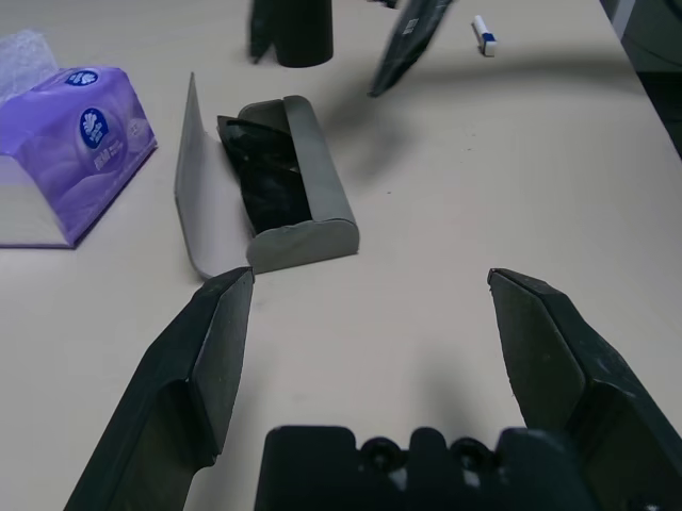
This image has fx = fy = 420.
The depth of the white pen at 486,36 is 0.411 m.
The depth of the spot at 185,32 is 0.571 m.
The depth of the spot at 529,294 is 0.102 m.
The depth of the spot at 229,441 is 0.152 m.
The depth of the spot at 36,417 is 0.166 m.
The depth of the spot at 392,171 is 0.273 m.
